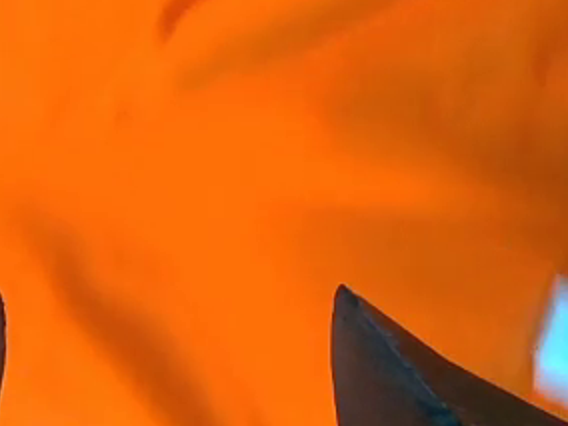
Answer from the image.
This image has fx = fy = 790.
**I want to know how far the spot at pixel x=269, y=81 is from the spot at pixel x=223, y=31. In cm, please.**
About 1.9 centimetres apart.

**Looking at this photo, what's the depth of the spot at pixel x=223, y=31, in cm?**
I'd estimate 21.7 centimetres.

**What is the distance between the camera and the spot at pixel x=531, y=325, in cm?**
22.0 centimetres from the camera.

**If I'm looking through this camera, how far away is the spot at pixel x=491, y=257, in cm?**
Maybe 21.8 centimetres.

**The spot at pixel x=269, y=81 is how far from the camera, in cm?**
21.8 centimetres.

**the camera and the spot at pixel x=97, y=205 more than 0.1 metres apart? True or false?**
true

